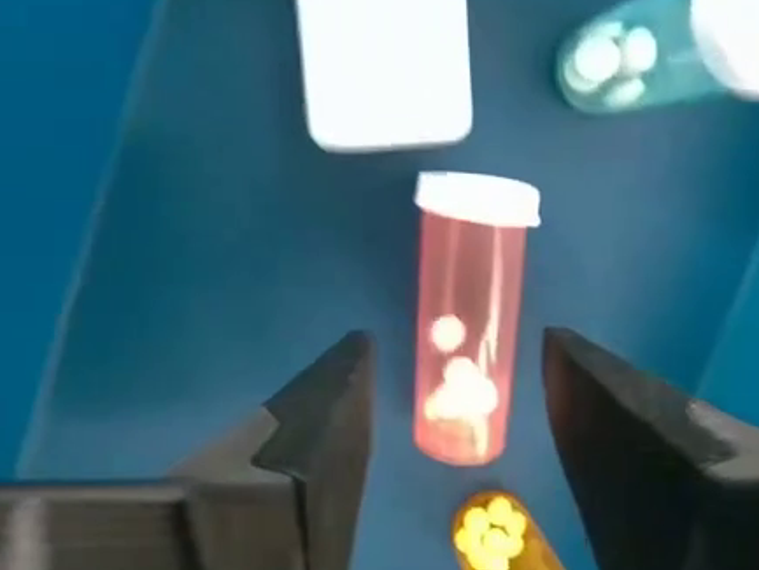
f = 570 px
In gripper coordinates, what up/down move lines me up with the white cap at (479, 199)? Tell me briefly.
It's 27 millimetres up in the gripper's frame.
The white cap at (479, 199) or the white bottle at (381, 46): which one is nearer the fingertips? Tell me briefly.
My pick is the white cap.
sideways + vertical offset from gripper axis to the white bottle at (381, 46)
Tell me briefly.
Shift 18 millimetres left and 55 millimetres up.
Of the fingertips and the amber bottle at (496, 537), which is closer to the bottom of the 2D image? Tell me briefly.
The amber bottle at (496, 537) is nearer the bottom of the 2D image than the fingertips.
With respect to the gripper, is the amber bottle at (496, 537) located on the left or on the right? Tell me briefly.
Right, no doubt.
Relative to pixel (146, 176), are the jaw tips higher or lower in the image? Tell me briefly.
In the image, the jaw tips appear lower than pixel (146, 176).
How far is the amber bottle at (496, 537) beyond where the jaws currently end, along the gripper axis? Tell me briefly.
22 millimetres more.
